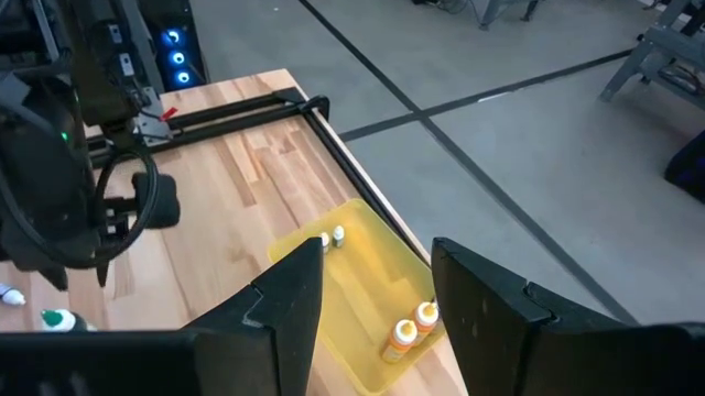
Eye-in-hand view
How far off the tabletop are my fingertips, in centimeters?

44.7

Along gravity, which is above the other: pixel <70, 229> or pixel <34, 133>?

pixel <34, 133>

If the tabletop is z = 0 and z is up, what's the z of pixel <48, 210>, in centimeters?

32.5

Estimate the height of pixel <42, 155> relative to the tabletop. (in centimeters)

36.5

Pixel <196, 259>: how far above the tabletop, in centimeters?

0.0

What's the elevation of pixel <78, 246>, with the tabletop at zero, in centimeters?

28.6

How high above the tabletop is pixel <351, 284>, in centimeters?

0.0

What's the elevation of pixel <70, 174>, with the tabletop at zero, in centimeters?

34.6

